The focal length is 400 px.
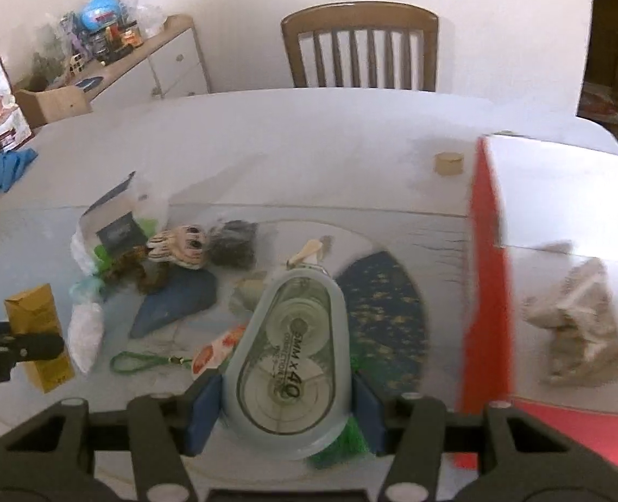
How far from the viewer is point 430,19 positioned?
0.955 meters

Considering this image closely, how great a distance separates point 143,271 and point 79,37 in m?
1.114

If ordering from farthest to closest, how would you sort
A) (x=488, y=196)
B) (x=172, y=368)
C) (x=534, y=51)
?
(x=534, y=51)
(x=172, y=368)
(x=488, y=196)

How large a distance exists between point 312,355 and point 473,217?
218mm

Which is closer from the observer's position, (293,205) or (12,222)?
(293,205)

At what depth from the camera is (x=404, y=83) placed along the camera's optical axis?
3.798 feet

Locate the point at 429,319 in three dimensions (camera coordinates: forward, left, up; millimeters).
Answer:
(299, -93, -51)

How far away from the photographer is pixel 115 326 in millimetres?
329

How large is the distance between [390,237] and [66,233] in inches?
15.27

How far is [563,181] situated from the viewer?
0.909ft

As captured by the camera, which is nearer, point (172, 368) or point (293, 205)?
point (172, 368)

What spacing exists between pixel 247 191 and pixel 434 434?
393 millimetres

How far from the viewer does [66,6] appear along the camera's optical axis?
3.179 ft

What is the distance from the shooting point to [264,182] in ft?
1.481

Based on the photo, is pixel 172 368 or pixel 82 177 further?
pixel 82 177

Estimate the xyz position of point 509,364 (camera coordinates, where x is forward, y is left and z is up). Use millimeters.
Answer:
(150, -85, -46)

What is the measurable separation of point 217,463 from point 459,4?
1.267 metres

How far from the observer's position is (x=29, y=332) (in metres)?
0.222

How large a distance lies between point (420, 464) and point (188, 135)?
582 millimetres

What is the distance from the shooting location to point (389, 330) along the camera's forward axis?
29.6cm

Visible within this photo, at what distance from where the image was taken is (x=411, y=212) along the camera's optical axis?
38.7cm

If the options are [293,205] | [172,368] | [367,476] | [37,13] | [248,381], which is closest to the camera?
[248,381]

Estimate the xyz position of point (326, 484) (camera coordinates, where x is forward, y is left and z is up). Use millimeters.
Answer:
(220, -12, -143)
